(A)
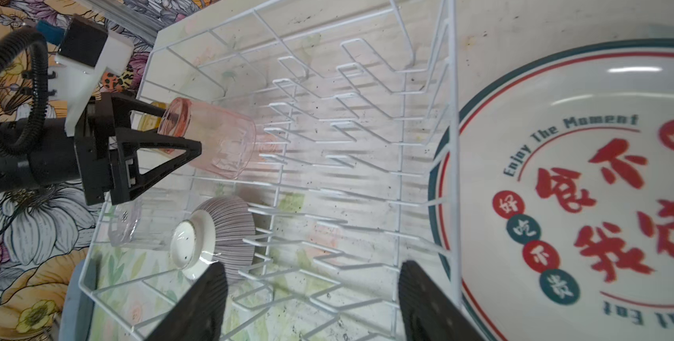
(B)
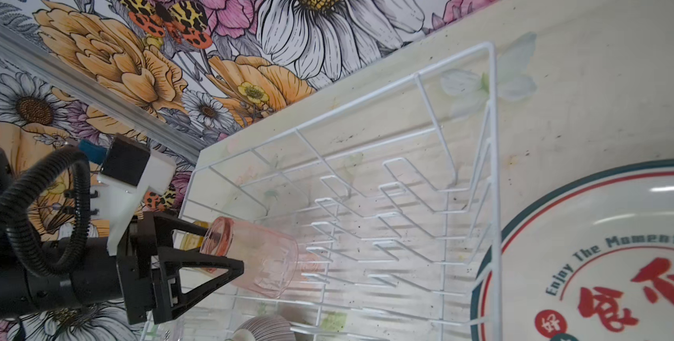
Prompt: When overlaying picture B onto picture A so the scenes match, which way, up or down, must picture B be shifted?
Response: Up.

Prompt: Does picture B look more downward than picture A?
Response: No.

